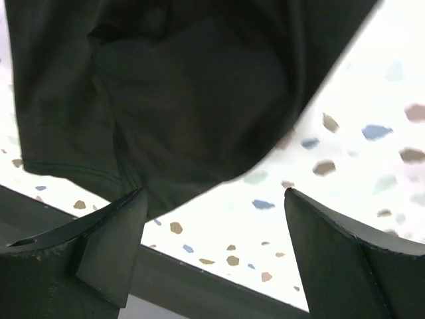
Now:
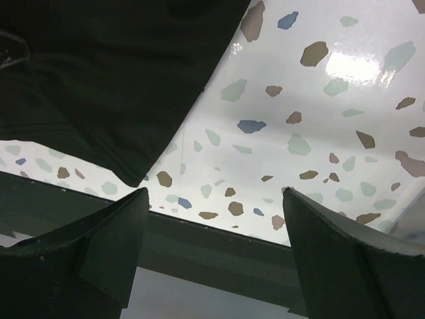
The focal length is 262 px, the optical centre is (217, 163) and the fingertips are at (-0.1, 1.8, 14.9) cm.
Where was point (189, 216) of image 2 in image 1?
[189, 260]
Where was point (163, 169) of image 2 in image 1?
[177, 220]
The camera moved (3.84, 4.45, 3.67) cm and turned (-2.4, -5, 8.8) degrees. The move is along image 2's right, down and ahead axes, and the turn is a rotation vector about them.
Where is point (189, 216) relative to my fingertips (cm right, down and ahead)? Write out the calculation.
Same point in image 1: (189, 260)
Lens distortion: small
With the camera's turn undone = (189, 260) rotated by (2.4, 5, -8.8) degrees = (226, 249)
Disparity in x = 226 - 189 = 37 px
Pixels from centre = 226 - 217 = 9 px
Depth = (focal length · move right - pixels from centre · move ahead) / disparity = (262 · 3.84 - 9 · 3.67) / 37 = (1006.08 - 33.03) / 37 = 973.05 / 37 = 26.3 cm
Right of the camera = (x - centre x) · depth / focal length = (189 - 217) · 26.3 / 262 = -2.8 cm
Down from the camera = (y - centre y) · depth / focal length = (216 - 163) · 26.3 / 262 = 5.3 cm
Offset = (right, down, depth) - fingertips = (-2.8, 5.3, 26.3) - (-0.1, 1.8, 14.9) = (-2.7, 3.5, 11.4) cm
Between the fingers? no
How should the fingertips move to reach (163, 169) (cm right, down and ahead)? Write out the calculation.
Same point in image 1: (177, 220)
Lens distortion: small
With the camera's turn undone = (177, 220) rotated by (2.4, 5, -8.8) degrees = (208, 212)
Disparity in x = 208 - 163 = 45 px
Pixels from centre = 208 - 217 = -9 px
Depth = (focal length · move right - pixels from centre · move ahead) / disparity = (262 · 3.84 - (-9) · 3.67) / 45 = (1006.08 - (-33.03)) / 45 = 1039.11 / 45 = 23.1 cm
Right of the camera = (x - centre x) · depth / focal length = (163 - 217) · 23.1 / 262 = -4.8 cm
Down from the camera = (y - centre y) · depth / focal length = (169 - 163) · 23.1 / 262 = 0.5 cm
Offset = (right, down, depth) - fingertips = (-4.8, 0.5, 23.1) - (-0.1, 1.8, 14.9) = (-4.7, -1.3, 8.2) cm
Between the fingers? no
